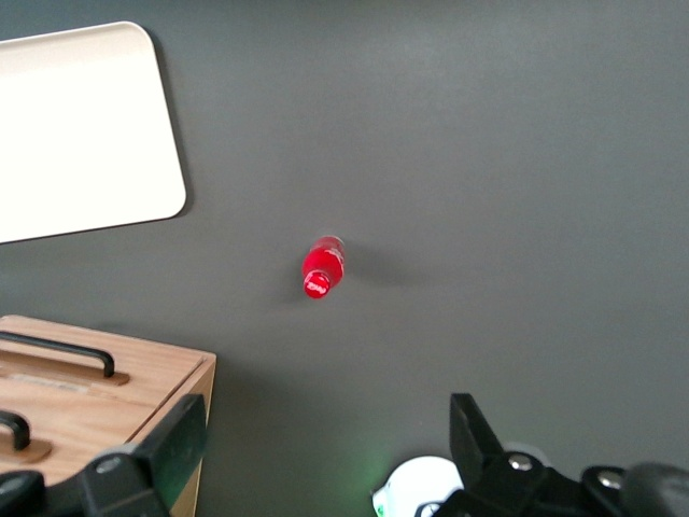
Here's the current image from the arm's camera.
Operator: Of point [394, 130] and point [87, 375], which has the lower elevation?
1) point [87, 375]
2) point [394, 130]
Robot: 2
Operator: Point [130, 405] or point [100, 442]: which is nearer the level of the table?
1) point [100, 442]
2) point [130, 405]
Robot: 2
